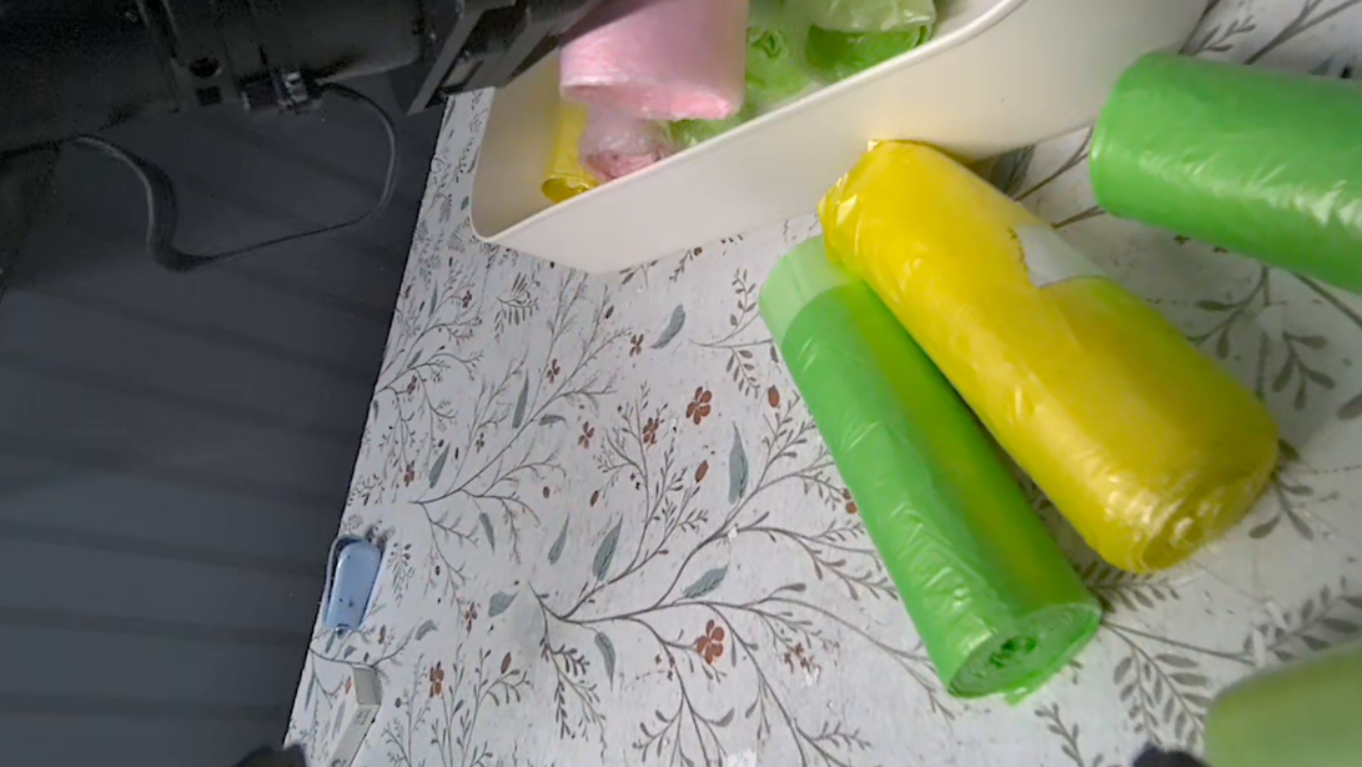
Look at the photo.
**Would a 0.9 inches slot accommodate the yellow roll near (1127, 425) widthwise?
(1) Yes (2) No**
(2)

**Estimate the actual length of the yellow roll near (1127, 425).
(1) 10.2 inches (2) 1.6 inches (3) 5.5 inches (4) 2.9 inches**
(3)

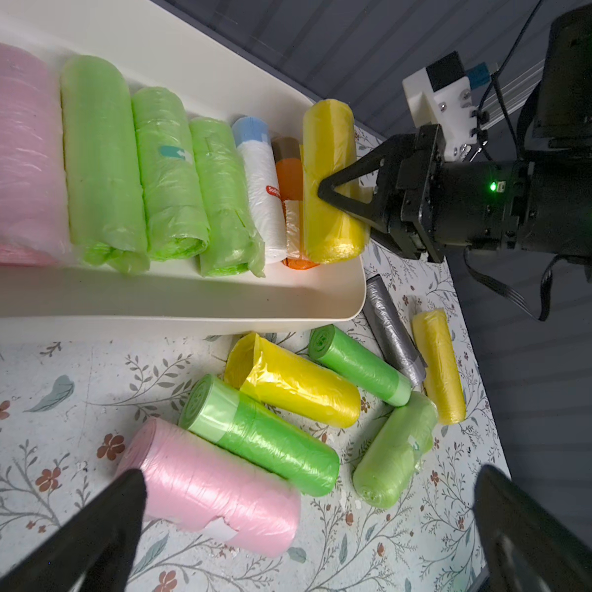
**Estimate the actual length of the pink roll near (210, 492).
(1) 1.2 inches (2) 0.5 inches (3) 5.4 inches (4) 2.5 inches**
(3)

